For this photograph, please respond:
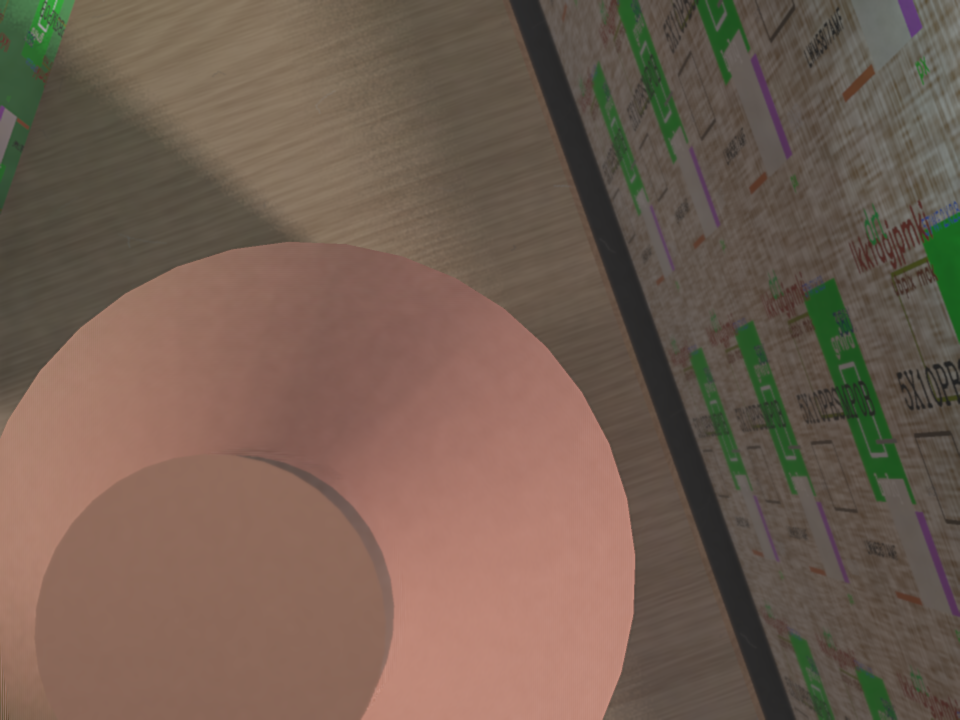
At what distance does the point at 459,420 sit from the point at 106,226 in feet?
0.938

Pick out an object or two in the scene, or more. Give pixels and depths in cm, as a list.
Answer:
- bottle [327, 544]: 14.4 cm

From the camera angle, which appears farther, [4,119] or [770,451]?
[770,451]

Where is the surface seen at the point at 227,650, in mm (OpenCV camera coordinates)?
(-22, 25, 144)

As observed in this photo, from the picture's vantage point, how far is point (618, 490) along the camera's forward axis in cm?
22.1

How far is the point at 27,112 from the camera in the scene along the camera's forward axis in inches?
17.84

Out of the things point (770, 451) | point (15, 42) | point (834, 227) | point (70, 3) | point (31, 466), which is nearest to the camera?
point (31, 466)

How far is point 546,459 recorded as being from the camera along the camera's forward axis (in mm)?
206

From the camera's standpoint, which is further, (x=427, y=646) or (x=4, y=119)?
(x=4, y=119)

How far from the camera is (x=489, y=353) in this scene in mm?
212

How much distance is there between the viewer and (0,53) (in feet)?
1.373

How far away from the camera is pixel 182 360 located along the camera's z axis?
0.195 m

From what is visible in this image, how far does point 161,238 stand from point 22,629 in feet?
0.893

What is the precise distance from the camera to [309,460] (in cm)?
16.9

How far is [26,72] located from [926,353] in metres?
0.293

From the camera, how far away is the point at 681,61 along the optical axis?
2.521 feet

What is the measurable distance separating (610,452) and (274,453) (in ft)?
0.224

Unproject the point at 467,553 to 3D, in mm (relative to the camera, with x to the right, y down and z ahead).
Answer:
(-1, 21, 182)
